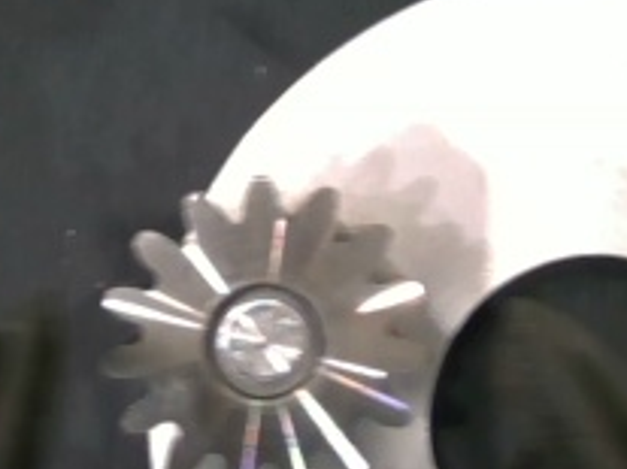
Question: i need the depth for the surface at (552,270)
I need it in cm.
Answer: about 16.2 centimetres

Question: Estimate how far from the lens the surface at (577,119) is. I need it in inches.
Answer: about 6.2 inches

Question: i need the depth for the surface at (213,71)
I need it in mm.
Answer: about 160 millimetres

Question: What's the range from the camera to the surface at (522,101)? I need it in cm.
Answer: about 15.6 centimetres

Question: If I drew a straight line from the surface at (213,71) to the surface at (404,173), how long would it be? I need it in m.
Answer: about 0.035 metres

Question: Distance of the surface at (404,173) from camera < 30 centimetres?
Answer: yes

